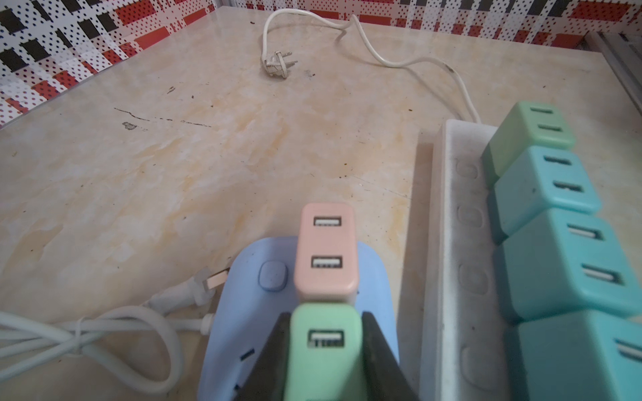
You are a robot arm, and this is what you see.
Input: Is it the pink plug at x=326, y=250 or the blue power strip at x=243, y=295 that's closer to the camera?
Output: the pink plug
Input: Is it the long white strip at x=451, y=208 or the green plug at x=324, y=347 that's closer to the camera?
Output: the green plug
Input: Longest side of the pink plug at x=326, y=250 — how long? (Unit: centimetres) A rough figure will do.
Output: 4 cm
Input: In three-dimensional space, how far apart are the long white strip at x=451, y=208 and the green plug at x=324, y=347? (Unit: centimetres) A rough figure will do.
Output: 13 cm
